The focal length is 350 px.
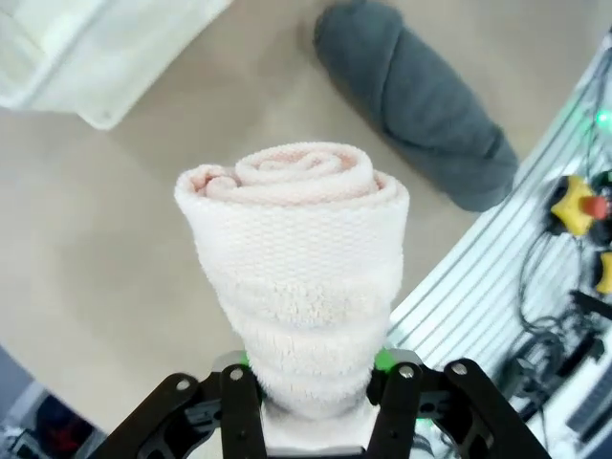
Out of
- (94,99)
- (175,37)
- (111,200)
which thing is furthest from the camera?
(111,200)

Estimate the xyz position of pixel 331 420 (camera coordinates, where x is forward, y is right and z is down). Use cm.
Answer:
(12.1, 1.0, 7.1)

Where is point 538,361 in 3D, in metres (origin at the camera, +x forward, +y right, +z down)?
(0.568, 0.480, 0.262)

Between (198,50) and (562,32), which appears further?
(562,32)

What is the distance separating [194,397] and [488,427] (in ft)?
0.294

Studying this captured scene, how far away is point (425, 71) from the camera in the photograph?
0.225 meters

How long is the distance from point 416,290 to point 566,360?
0.452 meters

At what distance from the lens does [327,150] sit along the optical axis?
0.376ft

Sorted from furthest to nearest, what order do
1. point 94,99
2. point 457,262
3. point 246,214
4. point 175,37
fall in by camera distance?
point 457,262 > point 175,37 > point 94,99 > point 246,214

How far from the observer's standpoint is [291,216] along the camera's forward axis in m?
0.085

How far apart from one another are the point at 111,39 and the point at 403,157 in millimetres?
259

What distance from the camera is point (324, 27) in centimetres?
22.6

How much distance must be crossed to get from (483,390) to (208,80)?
0.954 feet

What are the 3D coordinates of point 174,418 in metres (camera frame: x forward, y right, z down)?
(0.092, -0.041, 0.057)

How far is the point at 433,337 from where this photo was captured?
1.712 ft

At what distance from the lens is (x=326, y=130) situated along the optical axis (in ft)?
0.966

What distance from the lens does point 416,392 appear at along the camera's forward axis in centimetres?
9.6

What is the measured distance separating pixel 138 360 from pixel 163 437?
277 mm

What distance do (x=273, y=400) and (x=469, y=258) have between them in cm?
47.0

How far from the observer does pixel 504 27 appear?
28.9 cm

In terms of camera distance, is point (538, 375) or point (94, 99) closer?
point (94, 99)

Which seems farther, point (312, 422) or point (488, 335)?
point (488, 335)

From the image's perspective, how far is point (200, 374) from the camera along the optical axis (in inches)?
13.04
